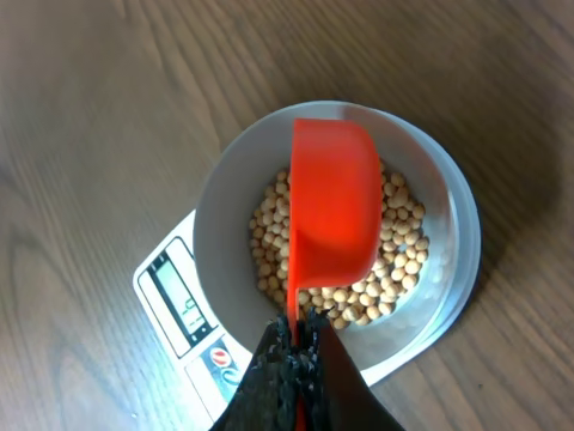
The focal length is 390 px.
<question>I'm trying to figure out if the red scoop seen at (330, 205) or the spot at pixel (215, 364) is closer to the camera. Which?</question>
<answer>the red scoop seen at (330, 205)</answer>
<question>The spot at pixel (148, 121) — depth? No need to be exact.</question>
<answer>12 inches</answer>
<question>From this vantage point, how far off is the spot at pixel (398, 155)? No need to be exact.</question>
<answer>7 inches</answer>
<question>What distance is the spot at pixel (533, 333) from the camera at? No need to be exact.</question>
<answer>8 inches</answer>
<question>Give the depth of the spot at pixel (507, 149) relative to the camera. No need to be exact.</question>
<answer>9 inches</answer>
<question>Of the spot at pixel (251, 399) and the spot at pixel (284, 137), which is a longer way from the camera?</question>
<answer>the spot at pixel (284, 137)</answer>
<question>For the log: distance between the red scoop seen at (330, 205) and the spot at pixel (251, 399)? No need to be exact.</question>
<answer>2 inches</answer>
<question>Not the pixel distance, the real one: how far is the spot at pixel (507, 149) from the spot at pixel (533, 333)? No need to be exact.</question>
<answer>4 inches</answer>
